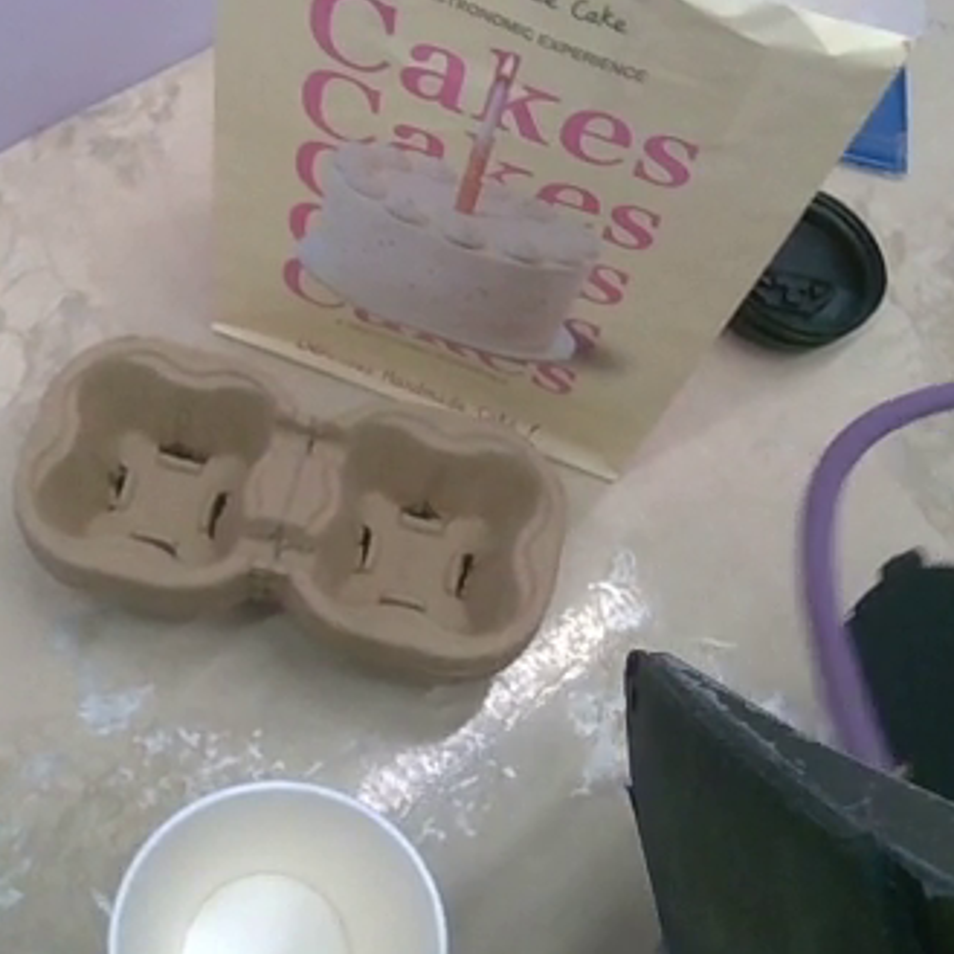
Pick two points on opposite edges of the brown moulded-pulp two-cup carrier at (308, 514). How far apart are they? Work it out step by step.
Physical size ≈ 21.2 cm
Edge pixels: (28, 445), (554, 576)
Size in pixels = √((554 - 28)² + (576 - 445)²) = 542 px
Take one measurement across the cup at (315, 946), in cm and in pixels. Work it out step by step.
Physical size ≈ 9.2 cm
Edge pixels: (108, 946), (445, 946)
Size in pixels = 445 - 108 = 337 px
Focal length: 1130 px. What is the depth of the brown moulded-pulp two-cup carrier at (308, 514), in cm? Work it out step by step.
Distance from the camera = focal length × physical size / size in pixels = 1130 × 21.2 / 542 = 44.2 cm
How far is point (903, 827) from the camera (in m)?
0.087
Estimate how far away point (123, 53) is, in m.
0.605
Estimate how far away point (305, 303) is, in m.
0.507
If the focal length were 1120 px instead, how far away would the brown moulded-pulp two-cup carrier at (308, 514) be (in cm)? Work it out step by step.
Distance from the camera = focal length × physical size / size in pixels = 1120 × 21.2 / 542 = 43.8 cm
